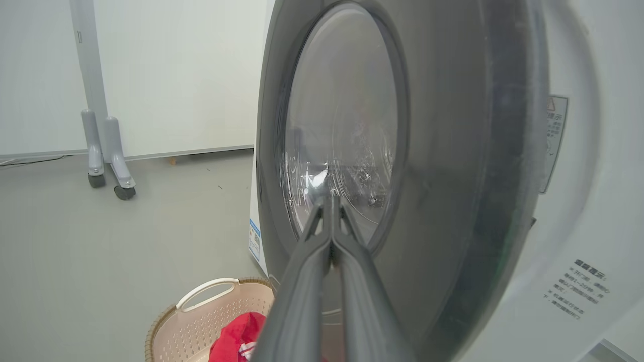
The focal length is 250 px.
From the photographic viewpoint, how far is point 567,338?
0.20 metres

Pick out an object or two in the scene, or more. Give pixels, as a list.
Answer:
- door (452, 150)

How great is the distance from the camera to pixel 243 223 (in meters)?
0.87

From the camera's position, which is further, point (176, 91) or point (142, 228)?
point (176, 91)

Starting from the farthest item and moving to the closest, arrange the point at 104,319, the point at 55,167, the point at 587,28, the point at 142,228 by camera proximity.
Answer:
the point at 55,167 → the point at 142,228 → the point at 104,319 → the point at 587,28

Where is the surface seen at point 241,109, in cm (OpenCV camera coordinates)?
(-37.8, -40.3, 117.1)

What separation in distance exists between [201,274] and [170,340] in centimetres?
27.4

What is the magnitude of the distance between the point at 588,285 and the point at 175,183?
3.799 feet

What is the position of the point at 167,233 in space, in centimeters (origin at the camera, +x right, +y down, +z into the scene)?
(-47.3, 11.6, 75.5)

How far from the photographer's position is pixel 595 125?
0.563 feet

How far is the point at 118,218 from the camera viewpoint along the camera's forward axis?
2.503 ft

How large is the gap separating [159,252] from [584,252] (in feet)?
2.74

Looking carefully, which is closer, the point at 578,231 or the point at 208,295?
the point at 578,231

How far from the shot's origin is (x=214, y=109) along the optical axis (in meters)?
1.09

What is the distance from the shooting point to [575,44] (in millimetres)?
174

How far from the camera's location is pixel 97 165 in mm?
883

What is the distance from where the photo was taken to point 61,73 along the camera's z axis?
800 millimetres

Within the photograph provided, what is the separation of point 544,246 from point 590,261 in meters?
0.03
